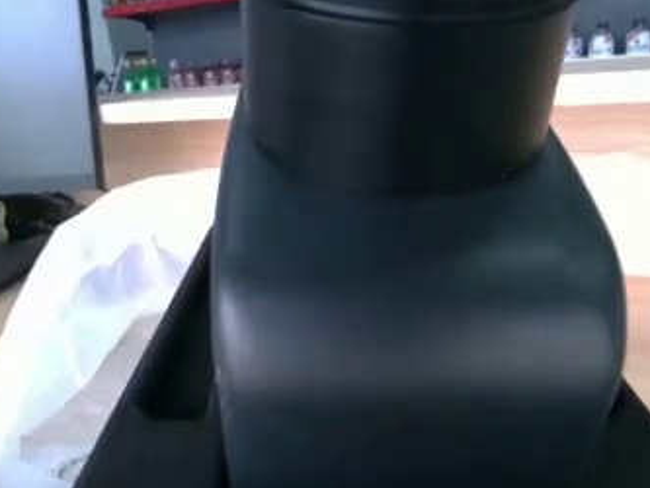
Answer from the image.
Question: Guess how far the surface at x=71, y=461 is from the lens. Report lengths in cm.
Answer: 37.1 cm

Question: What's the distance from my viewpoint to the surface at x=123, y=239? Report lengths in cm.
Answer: 46.9 cm

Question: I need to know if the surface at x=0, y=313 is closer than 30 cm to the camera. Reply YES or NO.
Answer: NO

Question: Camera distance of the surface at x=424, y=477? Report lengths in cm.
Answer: 6.5 cm

